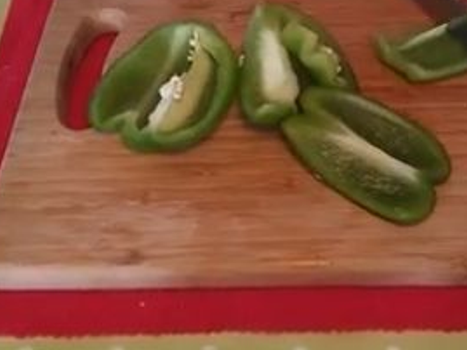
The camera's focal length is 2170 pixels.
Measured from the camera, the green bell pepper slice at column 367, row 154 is one hundred twenty-two centimetres away.
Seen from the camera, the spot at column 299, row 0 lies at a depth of one hundred thirty-three centimetres.
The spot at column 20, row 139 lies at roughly one hundred twenty-four centimetres from the camera.
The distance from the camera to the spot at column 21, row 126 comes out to one hundred twenty-five centimetres.
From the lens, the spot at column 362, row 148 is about one hundred twenty-three centimetres away.
